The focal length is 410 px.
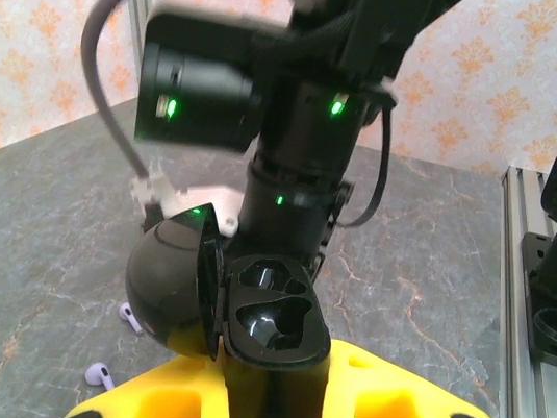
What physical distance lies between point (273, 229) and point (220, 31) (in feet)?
0.366

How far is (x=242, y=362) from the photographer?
0.068 m

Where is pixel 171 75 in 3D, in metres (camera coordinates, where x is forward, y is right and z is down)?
(0.186, -0.049, -0.061)

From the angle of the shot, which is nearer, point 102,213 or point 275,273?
point 275,273

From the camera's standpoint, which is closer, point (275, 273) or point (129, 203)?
point (275, 273)

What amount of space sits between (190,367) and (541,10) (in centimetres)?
69.3

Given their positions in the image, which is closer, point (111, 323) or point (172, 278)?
point (172, 278)

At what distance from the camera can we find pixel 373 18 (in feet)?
0.579

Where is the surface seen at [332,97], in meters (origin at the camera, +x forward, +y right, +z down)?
(0.211, 0.028, -0.057)

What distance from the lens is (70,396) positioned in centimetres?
28.6

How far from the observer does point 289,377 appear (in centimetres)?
6.7

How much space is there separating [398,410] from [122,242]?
41.8 cm

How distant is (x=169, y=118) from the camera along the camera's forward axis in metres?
0.193

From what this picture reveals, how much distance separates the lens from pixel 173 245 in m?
0.074

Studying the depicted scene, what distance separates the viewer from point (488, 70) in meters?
0.628

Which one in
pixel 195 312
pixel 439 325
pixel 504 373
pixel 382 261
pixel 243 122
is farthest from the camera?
pixel 382 261

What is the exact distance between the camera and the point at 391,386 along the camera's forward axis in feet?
0.222

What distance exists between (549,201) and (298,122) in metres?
0.278

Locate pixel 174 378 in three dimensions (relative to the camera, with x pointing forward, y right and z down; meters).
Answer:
(0.070, -0.018, 0.029)

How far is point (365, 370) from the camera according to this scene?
0.072 meters

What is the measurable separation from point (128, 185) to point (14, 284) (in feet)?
0.667

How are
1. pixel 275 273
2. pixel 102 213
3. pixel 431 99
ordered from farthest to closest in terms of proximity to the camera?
pixel 431 99 > pixel 102 213 > pixel 275 273

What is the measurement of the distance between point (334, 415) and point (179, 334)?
27 mm
